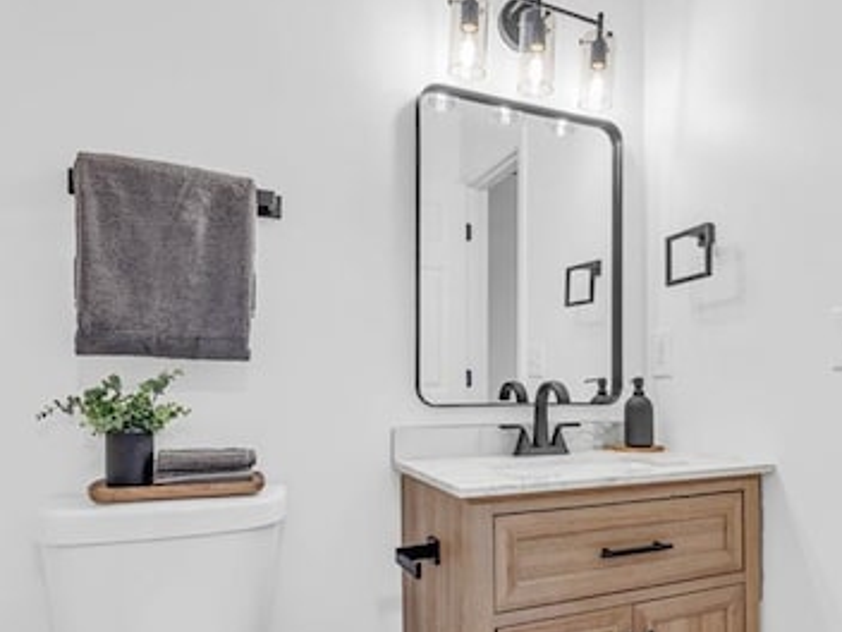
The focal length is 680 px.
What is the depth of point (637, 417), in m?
1.768
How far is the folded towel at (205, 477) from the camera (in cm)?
129.0
